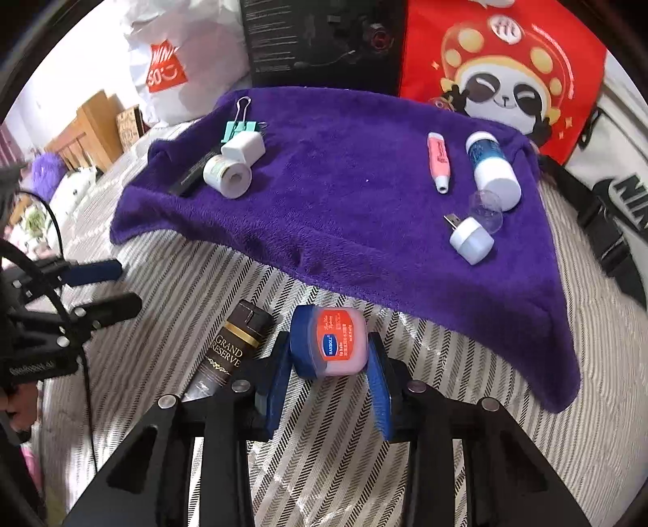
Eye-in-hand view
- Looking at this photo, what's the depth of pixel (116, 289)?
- approx. 15.1 cm
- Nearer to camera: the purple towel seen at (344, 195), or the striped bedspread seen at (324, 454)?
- the striped bedspread
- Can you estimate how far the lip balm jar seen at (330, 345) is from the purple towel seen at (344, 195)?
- approx. 11.2 cm
